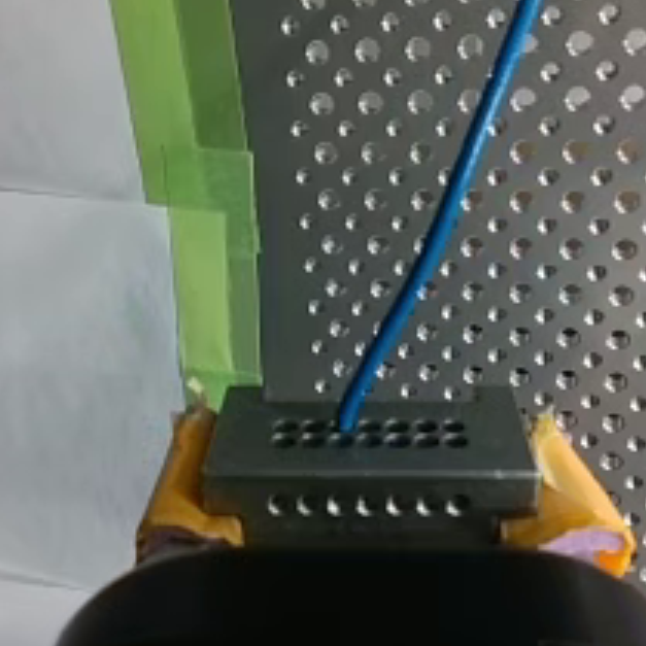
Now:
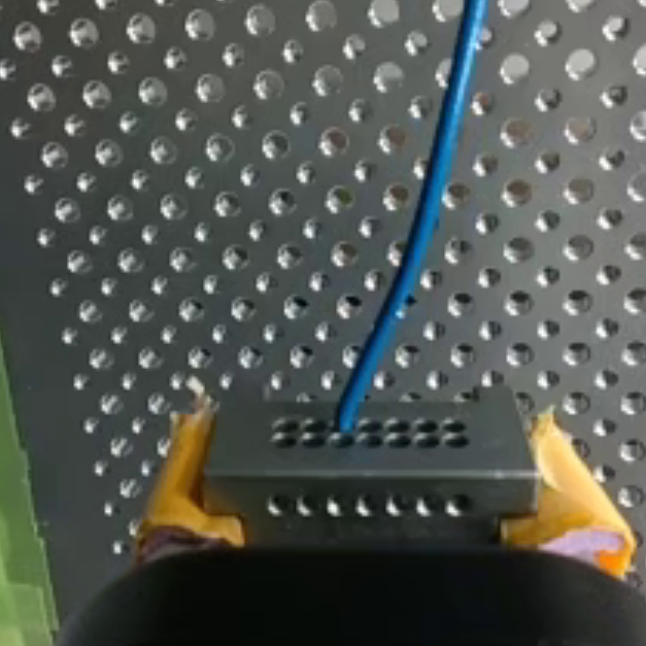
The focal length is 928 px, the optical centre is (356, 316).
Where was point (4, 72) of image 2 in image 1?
[301, 178]
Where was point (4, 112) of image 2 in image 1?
[296, 209]
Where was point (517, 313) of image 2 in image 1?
out of view
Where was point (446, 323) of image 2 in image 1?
out of view
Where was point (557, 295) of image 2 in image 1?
out of view
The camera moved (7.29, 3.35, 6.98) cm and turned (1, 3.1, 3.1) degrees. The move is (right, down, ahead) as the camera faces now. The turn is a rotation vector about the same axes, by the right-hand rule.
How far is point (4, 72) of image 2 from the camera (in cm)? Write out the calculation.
In image 1: (301, 178)
Lens distortion: small
Without the rotation = (301, 178) rotated by (-1, -3.1, -3.1) degrees = (244, 198)
Disparity in x = 244 − 4 = 240 px
Pixels from centre = 244 − 356 = -112 px
Depth = (focal length × move right − pixels from centre × move ahead) ÷ disparity = (928 × 7.29 − (-112) × 6.98) ÷ 240 = (6765.12 − (-781.76)) ÷ 240 = 7546.88 ÷ 240 = 31.4 cm
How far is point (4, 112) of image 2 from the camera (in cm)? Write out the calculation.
In image 1: (296, 209)
Lens distortion: small
Without the rotation = (296, 209) rotated by (-1, -3.1, -3.1) degrees = (240, 230)
Disparity in x = 240 − 4 = 236 px
Pixels from centre = 240 − 356 = -116 px
Depth = (focal length × move right − pixels from centre × move ahead) ÷ disparity = (928 × 7.29 − (-116) × 6.98) ÷ 236 = (6765.12 − (-809.68)) ÷ 236 = 7574.8 ÷ 236 = 32.1 cm
